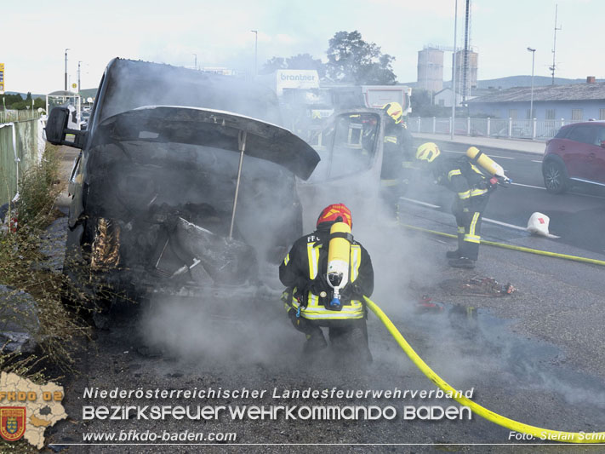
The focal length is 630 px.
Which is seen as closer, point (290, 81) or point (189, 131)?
point (189, 131)

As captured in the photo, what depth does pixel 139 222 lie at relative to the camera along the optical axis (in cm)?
507

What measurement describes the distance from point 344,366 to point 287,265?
0.82 metres

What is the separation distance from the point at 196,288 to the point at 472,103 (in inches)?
2411

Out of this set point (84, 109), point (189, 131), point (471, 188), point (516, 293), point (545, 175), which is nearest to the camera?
point (189, 131)

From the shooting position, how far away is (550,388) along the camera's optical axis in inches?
163

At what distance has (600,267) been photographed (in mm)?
7681

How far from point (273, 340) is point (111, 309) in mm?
1237

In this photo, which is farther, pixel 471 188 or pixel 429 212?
pixel 429 212

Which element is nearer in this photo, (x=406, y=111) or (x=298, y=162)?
(x=298, y=162)

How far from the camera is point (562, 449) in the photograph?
3394 mm

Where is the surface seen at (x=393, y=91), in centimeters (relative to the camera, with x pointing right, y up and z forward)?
(412, 612, 2831)

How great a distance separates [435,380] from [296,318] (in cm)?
108

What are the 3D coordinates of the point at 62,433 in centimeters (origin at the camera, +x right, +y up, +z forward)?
(-130, -112, 342)

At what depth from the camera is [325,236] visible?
4471 mm

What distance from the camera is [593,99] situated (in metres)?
46.4

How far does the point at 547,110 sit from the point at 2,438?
55179 millimetres

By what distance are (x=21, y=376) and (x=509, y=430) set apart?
279 centimetres

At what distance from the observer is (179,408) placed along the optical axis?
3777 millimetres

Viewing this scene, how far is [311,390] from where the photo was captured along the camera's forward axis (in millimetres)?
4039

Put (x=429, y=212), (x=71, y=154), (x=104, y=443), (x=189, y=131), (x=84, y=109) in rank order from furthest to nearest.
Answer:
(x=84, y=109)
(x=71, y=154)
(x=429, y=212)
(x=189, y=131)
(x=104, y=443)

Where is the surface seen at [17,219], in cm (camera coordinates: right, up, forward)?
(-319, 9, 707)

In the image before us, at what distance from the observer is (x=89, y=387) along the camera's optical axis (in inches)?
158
